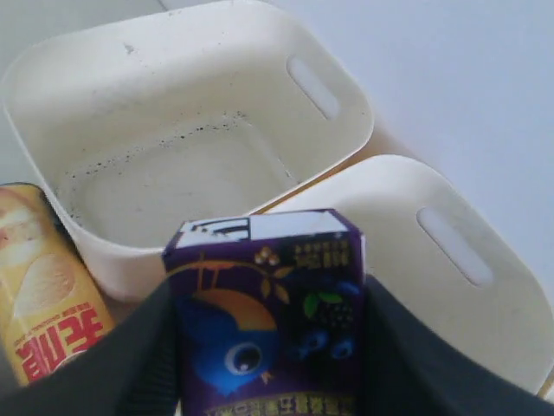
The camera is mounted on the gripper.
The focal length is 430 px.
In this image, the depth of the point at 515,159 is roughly 28 cm.
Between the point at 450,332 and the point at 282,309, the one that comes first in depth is the point at 282,309.
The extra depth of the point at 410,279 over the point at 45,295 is 10 cm.
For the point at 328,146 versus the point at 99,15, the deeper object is the point at 99,15.
